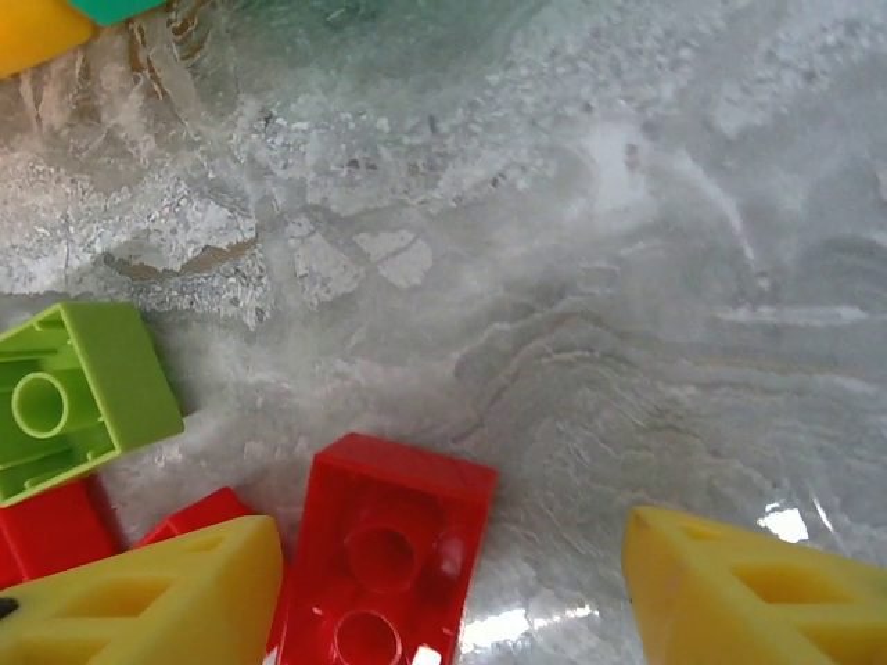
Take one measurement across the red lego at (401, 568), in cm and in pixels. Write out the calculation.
Physical size ≈ 3.1 cm
Opposite edges: (296, 543), (469, 585)
Size in pixels = √((469 - 296)² + (585 - 543)²) = 178 px
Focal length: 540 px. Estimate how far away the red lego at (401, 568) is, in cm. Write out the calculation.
Distance from the camera = focal length · physical size / size in pixels = 540 · 3.1 / 178 = 9.4 cm
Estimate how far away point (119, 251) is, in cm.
12.6
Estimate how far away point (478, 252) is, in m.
0.111
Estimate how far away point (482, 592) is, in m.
0.114
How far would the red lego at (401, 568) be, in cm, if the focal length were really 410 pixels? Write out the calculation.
Distance from the camera = focal length · physical size / size in pixels = 410 · 3.1 / 178 = 7.1 cm
